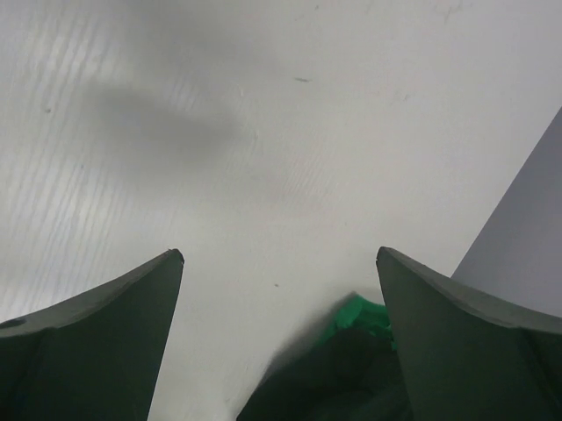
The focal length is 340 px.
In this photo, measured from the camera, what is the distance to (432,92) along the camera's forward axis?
288mm

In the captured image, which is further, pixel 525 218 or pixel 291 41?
pixel 525 218

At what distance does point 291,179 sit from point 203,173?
6.9cm

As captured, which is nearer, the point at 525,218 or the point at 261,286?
the point at 261,286

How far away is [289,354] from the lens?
0.351 meters

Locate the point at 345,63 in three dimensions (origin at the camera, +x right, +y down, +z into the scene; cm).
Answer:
(4.6, -11.1, 24.9)

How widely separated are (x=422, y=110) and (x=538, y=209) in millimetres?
216

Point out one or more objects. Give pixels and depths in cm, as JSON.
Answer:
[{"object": "green t-shirt", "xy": [356, 316], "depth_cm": 34.0}]

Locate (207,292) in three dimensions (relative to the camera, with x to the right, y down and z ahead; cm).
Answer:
(-6.2, 6.4, 28.3)

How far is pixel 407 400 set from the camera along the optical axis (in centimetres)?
28.3

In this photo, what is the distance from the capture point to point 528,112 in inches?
13.43

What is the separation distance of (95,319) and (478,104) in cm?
34.7

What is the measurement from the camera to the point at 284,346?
13.51 inches

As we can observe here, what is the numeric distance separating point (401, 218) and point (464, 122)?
10.5 centimetres

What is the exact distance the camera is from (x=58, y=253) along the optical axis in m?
0.226

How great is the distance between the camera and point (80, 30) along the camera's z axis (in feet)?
0.604

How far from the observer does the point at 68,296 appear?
24.1 cm

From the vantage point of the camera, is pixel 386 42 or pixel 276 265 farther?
pixel 276 265
